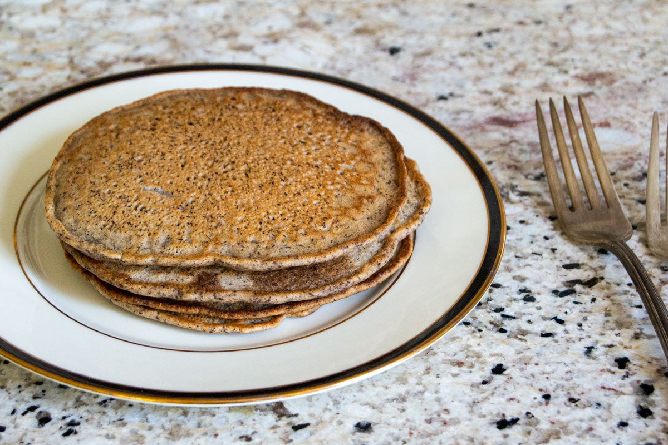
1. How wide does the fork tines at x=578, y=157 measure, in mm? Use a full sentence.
The fork tines at x=578, y=157 is approximately 22 millimeters in width.
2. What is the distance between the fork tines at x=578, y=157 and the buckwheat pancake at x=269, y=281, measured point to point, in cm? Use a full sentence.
Taking depth into account, the fork tines at x=578, y=157 and the buckwheat pancake at x=269, y=281 are 13.6 centimeters apart.
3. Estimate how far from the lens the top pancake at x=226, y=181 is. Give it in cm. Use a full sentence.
The top pancake at x=226, y=181 is at a depth of 33.5 centimeters.
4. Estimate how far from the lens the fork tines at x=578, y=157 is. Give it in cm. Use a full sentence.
From the lens, the fork tines at x=578, y=157 is about 38.0 centimeters away.
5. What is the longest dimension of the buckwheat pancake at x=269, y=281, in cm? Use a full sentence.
From one end to the other, the buckwheat pancake at x=269, y=281 is roughly 10.6 centimeters.
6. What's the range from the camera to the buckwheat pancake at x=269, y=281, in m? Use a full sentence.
The z-distance from the camera to the buckwheat pancake at x=269, y=281 is 0.316 meters.
